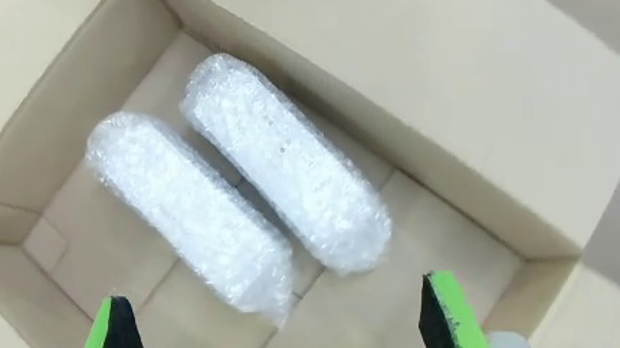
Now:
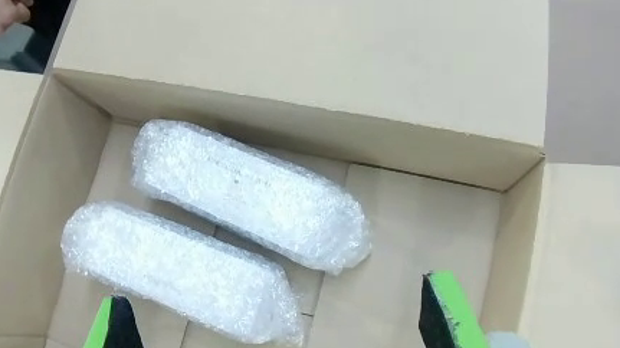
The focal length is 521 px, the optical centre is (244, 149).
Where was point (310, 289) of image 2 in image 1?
[308, 272]
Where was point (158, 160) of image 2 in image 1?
[214, 98]
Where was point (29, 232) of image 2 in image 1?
[60, 113]
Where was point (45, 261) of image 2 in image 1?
[66, 144]
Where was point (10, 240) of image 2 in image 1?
[39, 117]
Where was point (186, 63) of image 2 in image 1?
[279, 14]
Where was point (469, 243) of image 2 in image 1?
[473, 294]
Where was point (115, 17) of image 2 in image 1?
out of view
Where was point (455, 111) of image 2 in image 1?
[520, 178]
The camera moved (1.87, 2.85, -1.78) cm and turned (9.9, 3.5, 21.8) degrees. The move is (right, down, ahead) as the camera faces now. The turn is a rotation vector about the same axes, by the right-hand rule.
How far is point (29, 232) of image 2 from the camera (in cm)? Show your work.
In image 1: (60, 113)
Lens distortion: too large to triangulate
Depth by eye ≈ 37.9 cm
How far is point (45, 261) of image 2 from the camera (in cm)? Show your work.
In image 1: (66, 144)
Lens distortion: too large to triangulate
Depth by eye ≈ 40.3 cm
